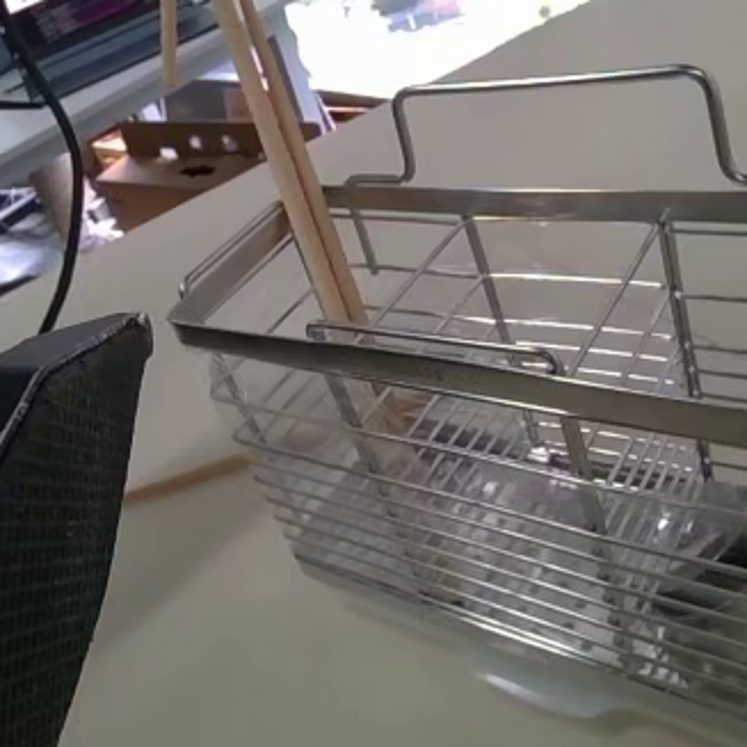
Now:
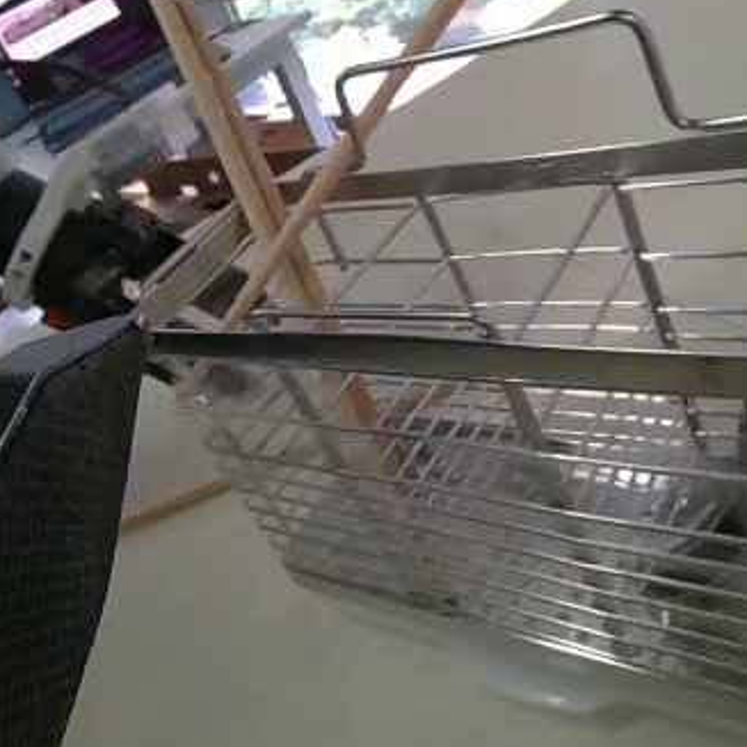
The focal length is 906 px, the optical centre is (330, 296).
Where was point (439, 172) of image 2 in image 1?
[488, 195]
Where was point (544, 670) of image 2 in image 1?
[544, 673]
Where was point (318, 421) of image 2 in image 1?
[357, 427]
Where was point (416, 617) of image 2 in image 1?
[421, 614]
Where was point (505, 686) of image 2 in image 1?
[507, 687]
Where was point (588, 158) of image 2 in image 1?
[640, 198]
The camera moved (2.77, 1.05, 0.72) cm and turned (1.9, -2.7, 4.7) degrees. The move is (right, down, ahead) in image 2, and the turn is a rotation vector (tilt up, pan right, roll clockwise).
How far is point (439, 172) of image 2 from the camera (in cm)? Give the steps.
Same point in image 1: (488, 195)
Lens distortion: small
With the camera's turn undone = (488, 195) rotated by (-1.9, 2.7, -4.7) degrees = (524, 210)
Disparity in x = 524 - 439 = 85 px
Pixels from centre = 524 - 330 = 194 px
Depth = (focal length * move right - pixels from centre * move ahead) / disparity = (906 * 2.77 - 194 * 0.72) / 85 = (2509.62 - 139.68) / 85 = 2369.94 / 85 = 27.9 cm
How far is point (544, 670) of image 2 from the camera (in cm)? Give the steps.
Same point in image 1: (544, 673)
Lens distortion: small
With the camera's turn undone = (544, 673) rotated by (-1.9, 2.7, -4.7) degrees = (625, 693)
Disparity in x = 625 - 544 = 81 px
Pixels from centre = 625 - 330 = 295 px
Depth = (focal length * move right - pixels from centre * move ahead) / disparity = (906 * 2.77 - 295 * 0.72) / 81 = (2509.62 - 212.4) / 81 = 2297.22 / 81 = 28.4 cm
